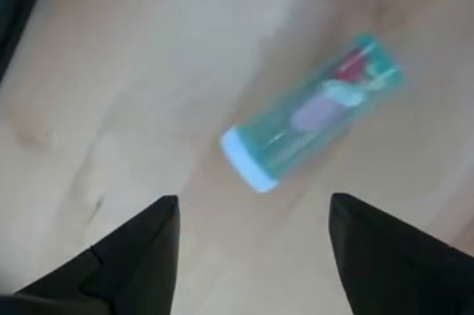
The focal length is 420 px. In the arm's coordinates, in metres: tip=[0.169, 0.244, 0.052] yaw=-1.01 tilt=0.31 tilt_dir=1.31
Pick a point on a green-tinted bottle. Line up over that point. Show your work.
Green-tinted bottle: at (309, 126)
Where the gripper would land: (269, 180)
Error right in the image ≈ 0.013 m
Error up in the image ≈ 0.018 m
Image right, in the arm's axes = (cos(yaw), sin(yaw)) = (cos(-1.01), sin(-1.01)) = (0.532, -0.847)
Image up, in the arm's axes = (-sin(yaw), cos(yaw)) = (0.847, 0.532)
Move = error right × image right + error up × image up = 0.013 × (0.532, -0.847) + 0.018 × (0.847, 0.532) = (0.022, -0.001) m
Goal = tip + move = (0.169, 0.244) + (0.022, -0.001) = (0.191, 0.243) m
Distance to move = √(0.022² + (-0.001)²) = 0.022 m
Lined up to begin with (within 0.02 m)? 0.022 ≥ 0.02, so no
